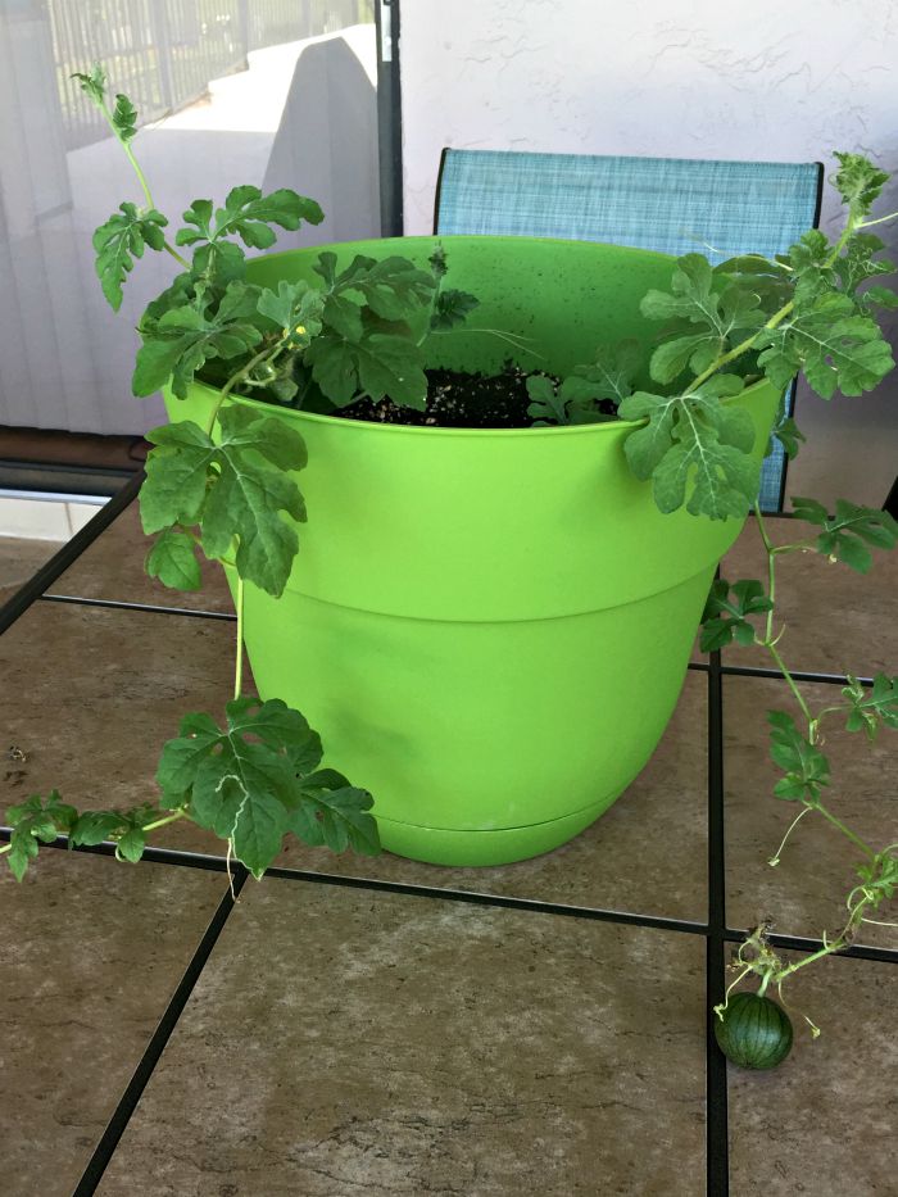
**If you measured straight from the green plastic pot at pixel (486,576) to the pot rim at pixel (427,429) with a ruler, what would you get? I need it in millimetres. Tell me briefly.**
Best guess: 104 mm.

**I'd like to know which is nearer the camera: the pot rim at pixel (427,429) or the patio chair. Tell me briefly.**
That would be the pot rim.

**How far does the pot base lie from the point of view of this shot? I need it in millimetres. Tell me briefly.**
It's roughly 1196 mm from the lens.

